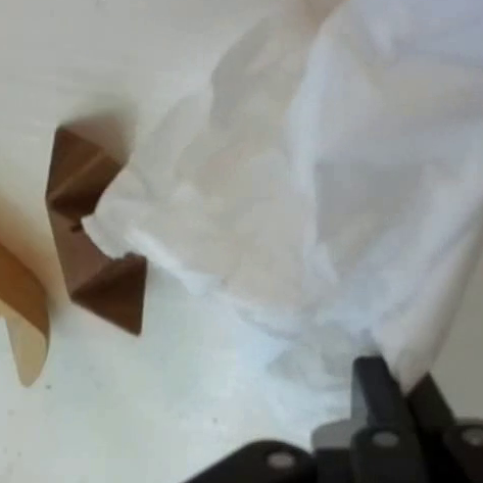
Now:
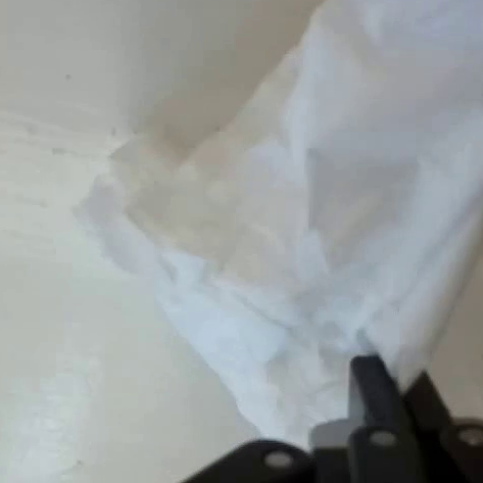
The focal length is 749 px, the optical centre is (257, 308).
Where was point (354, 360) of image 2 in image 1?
moved
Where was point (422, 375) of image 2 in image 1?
on the gripper
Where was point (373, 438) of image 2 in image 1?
on the gripper
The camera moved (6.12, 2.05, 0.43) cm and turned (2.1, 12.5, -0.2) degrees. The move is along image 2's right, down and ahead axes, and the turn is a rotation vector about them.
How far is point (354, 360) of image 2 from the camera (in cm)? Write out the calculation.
In image 1: it moved, so can't triangulate
Estimated depth ≈ 16.4 cm
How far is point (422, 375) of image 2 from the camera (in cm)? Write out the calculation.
In image 1: it moves with the camera, so can't triangulate
Estimated depth ≈ 15.9 cm
